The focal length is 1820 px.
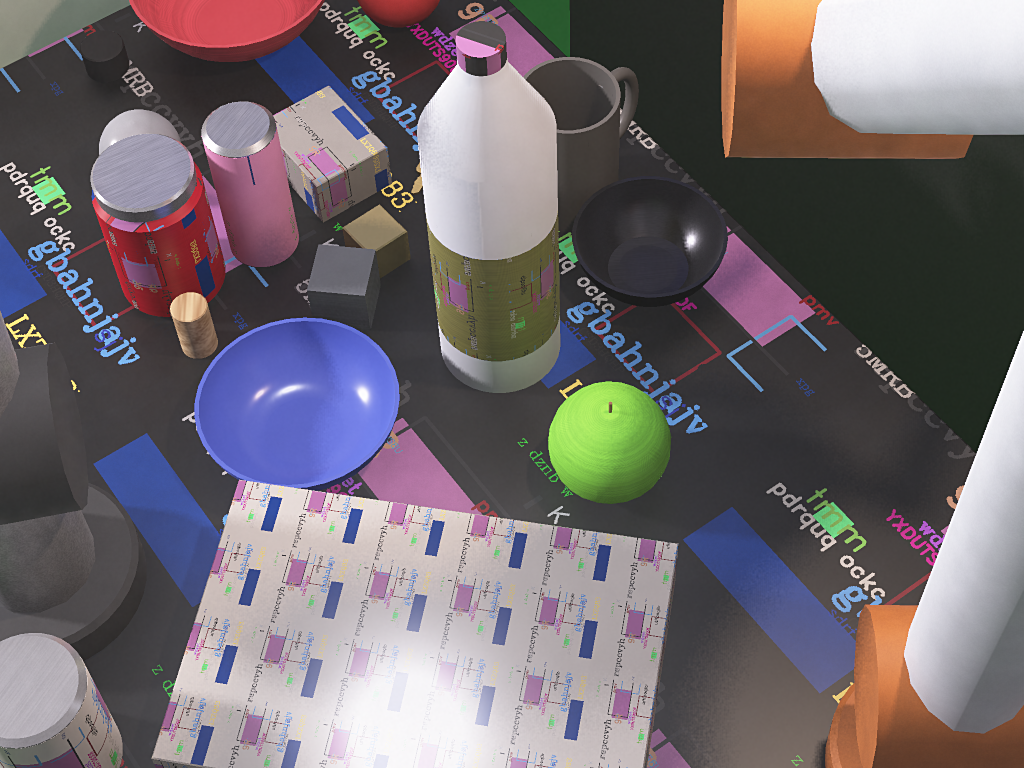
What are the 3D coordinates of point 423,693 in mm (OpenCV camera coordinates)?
(-55, 191, 1120)

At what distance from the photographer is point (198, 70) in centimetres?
150.2

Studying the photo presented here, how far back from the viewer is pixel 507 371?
4.231 feet

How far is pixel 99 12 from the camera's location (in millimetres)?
1718

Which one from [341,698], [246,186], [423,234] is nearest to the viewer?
[341,698]

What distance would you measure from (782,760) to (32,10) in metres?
0.991

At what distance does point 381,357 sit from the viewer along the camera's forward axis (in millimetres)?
1283

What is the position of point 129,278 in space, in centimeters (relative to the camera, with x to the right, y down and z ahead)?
(-27.9, -7.7, 132.4)

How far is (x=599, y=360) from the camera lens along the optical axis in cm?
132.5

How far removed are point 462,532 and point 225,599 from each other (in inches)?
6.21

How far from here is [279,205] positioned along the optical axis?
1.334 metres

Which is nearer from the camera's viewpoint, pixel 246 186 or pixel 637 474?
pixel 637 474

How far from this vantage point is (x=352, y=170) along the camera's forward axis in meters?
1.383

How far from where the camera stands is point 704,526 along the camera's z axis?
1.244 meters

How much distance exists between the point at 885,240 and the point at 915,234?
0.050m

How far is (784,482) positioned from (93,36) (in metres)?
0.680

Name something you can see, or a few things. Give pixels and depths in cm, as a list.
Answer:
- jar (157,222): 127.0 cm
- bowl (297,404): 130.7 cm

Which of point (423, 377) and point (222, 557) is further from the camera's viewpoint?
point (423, 377)
